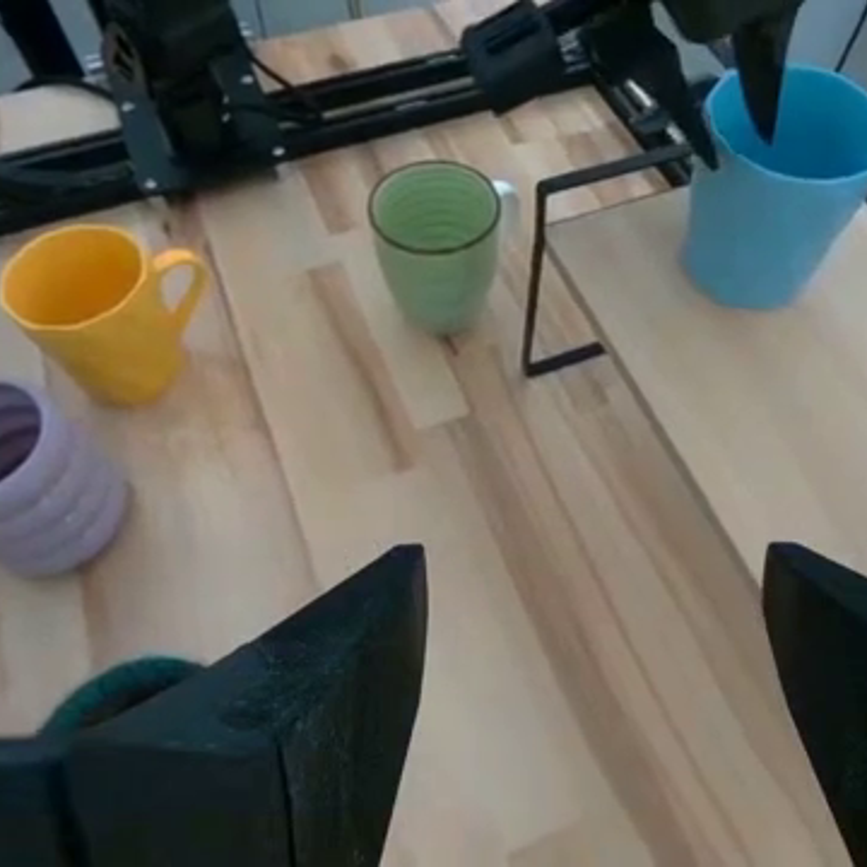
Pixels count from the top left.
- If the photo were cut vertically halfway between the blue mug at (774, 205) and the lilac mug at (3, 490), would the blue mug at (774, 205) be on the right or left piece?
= right
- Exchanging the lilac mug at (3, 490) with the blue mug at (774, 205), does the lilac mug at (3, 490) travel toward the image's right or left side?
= right
